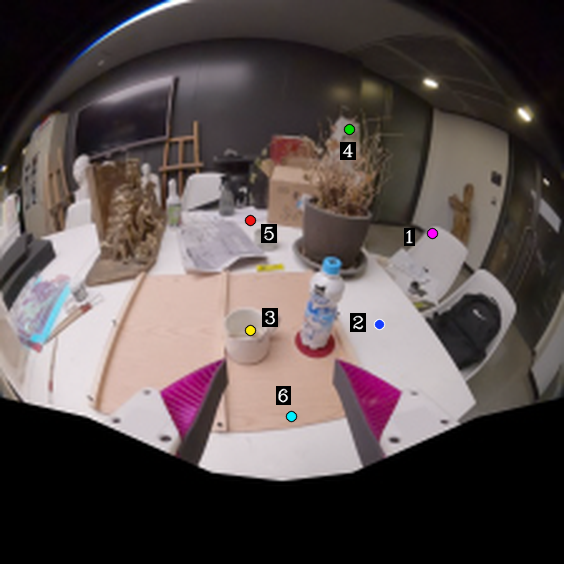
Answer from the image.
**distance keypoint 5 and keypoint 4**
Just about 176.1 centimetres.

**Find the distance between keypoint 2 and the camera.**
Estimated at 55.3 centimetres.

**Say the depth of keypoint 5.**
Approximately 104.1 centimetres.

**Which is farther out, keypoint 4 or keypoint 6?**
Keypoint 4 is more distant.

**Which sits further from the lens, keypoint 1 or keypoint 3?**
Keypoint 1, it's more distant.

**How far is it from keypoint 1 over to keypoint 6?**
Best guess: 150.9 centimetres.

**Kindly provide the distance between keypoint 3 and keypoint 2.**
About 34.2 centimetres apart.

